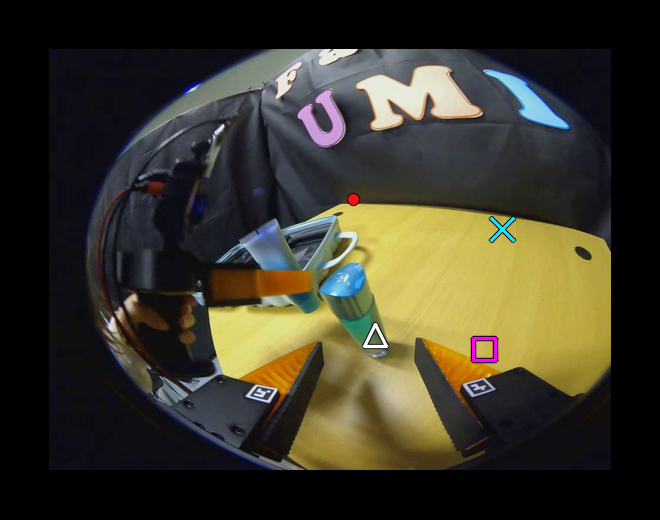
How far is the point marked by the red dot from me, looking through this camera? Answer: The depth is 832 mm.
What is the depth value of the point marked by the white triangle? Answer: It's roughly 176 mm from the lens.
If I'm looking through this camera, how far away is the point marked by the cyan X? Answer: 316 mm.
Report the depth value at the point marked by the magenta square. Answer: Around 145 mm.
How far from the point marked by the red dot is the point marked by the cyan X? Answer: Around 646 mm, point to point.
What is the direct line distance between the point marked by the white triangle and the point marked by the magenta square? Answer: 145 mm
